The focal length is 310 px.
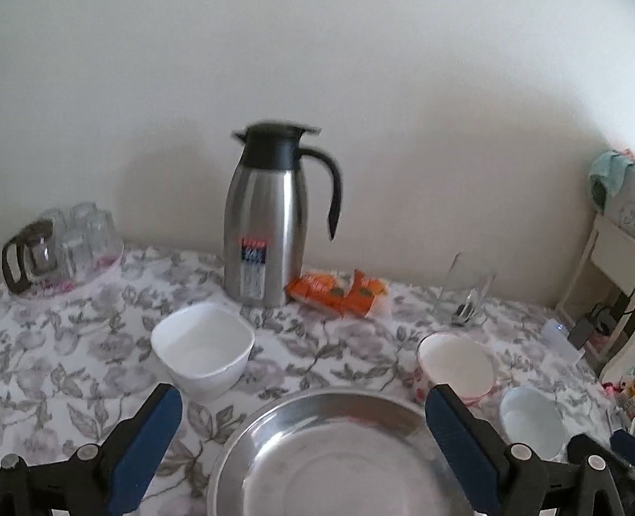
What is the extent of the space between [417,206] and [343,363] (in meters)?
0.342

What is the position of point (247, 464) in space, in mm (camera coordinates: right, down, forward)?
(-60, 177, 222)

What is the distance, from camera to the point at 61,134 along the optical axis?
0.483 meters

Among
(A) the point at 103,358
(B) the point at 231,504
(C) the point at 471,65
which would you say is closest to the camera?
(B) the point at 231,504

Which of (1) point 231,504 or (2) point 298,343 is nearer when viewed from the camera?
(1) point 231,504

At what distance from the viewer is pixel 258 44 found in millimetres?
449

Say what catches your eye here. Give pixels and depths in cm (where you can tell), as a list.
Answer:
- wide shallow steel basin (344, 498): 21.2 cm
- grey floral cloth (24, 357)

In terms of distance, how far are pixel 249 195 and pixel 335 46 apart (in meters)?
0.318

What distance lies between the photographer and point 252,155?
394mm

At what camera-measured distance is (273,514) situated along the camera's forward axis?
190mm

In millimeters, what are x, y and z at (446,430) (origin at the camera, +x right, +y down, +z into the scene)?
(45, 56, 86)

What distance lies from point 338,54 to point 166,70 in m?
0.312

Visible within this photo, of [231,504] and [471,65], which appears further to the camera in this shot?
[471,65]

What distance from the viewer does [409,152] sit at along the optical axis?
0.534m

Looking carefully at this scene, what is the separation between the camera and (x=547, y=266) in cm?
62.2

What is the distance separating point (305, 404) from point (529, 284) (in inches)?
26.06

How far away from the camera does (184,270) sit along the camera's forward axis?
0.533 m

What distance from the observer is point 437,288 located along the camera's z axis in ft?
2.004
